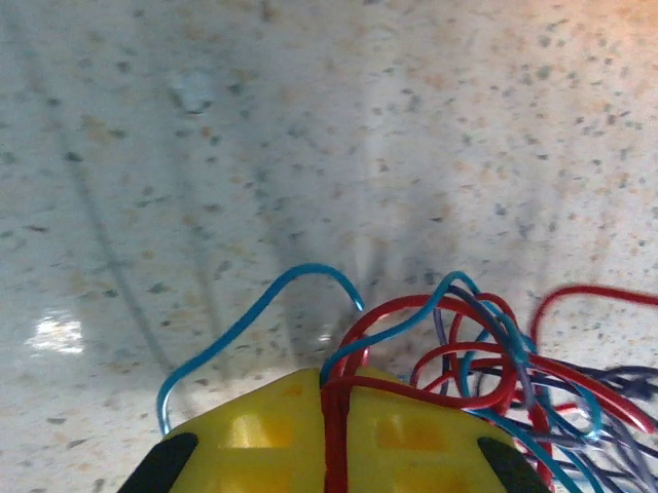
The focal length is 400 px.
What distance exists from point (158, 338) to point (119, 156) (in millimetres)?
40

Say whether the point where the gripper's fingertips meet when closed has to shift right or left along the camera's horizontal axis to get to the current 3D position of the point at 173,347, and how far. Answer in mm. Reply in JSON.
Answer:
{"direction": "left", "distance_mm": 36}

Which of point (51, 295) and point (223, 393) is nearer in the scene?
point (51, 295)

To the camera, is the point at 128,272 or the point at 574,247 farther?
the point at 574,247

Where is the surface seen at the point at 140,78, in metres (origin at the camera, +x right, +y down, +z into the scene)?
(-0.034, -0.030, 0.071)

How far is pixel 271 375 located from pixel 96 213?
0.182 ft

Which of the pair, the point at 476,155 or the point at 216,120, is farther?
the point at 476,155

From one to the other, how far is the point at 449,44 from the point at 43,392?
0.115 meters

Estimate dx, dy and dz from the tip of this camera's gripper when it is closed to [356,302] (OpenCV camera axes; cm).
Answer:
(0.6, -2.0, 0.8)

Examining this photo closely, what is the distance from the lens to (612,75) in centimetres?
10.5

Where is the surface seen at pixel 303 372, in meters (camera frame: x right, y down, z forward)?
(-0.005, 0.027, 0.086)

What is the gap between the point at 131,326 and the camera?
85 millimetres

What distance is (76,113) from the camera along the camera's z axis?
0.069 m

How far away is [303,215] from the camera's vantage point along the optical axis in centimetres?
9.0

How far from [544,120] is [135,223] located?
101 mm

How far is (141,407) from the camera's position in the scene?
0.092m

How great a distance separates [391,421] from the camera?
0.232 ft

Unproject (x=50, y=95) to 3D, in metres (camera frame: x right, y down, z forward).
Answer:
(-0.047, -0.026, 0.067)

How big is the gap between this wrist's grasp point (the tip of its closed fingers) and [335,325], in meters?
0.017

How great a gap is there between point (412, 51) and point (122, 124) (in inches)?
2.37

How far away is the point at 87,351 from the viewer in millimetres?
84

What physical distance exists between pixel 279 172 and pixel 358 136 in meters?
0.019

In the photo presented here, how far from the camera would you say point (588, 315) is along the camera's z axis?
13.6 centimetres

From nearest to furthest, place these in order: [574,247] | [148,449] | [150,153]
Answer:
[150,153] → [148,449] → [574,247]

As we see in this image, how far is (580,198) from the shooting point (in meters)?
0.116

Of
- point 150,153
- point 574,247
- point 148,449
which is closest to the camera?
point 150,153

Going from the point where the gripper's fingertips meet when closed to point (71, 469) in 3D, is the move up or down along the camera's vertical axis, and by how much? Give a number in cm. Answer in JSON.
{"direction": "down", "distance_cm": 1.8}
